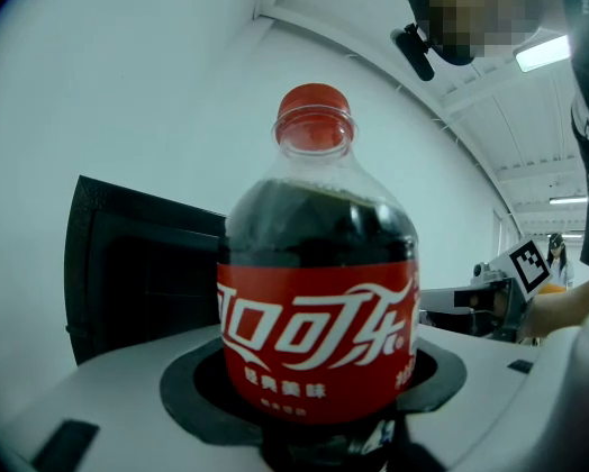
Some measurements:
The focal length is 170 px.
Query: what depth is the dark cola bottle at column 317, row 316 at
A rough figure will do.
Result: about 5 centimeters
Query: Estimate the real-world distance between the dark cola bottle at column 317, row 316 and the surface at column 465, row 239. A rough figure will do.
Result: about 255 centimeters
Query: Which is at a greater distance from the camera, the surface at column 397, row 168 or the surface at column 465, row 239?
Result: the surface at column 465, row 239
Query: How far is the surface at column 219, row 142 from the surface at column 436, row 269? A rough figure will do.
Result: about 201 centimeters
